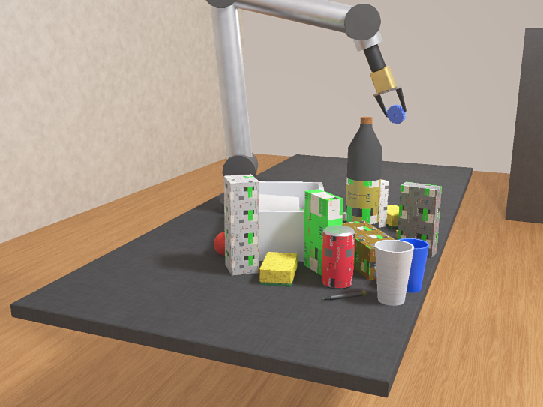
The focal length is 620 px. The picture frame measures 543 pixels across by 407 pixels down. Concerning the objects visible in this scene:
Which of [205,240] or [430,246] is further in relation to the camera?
[205,240]

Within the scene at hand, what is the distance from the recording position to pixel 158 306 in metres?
1.201

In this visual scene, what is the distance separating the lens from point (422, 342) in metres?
2.551

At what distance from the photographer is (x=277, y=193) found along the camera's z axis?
1700mm

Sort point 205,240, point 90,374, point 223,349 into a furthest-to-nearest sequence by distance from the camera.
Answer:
point 90,374
point 205,240
point 223,349

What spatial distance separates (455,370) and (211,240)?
4.129 feet

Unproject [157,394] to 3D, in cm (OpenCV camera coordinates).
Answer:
(-40.4, 67.5, 217.8)

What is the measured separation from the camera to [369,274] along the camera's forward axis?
4.368 feet

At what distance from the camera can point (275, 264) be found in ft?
4.323

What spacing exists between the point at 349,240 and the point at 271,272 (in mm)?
176

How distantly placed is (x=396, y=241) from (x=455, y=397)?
1.179 metres

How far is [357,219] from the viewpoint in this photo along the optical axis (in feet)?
5.216

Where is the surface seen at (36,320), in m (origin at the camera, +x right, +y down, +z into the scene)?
(-0.457, 0.228, 1.198)

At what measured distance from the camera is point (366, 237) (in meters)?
1.385

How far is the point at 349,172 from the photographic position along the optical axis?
5.190 ft

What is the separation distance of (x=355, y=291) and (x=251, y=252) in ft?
0.794

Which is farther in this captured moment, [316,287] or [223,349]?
[316,287]

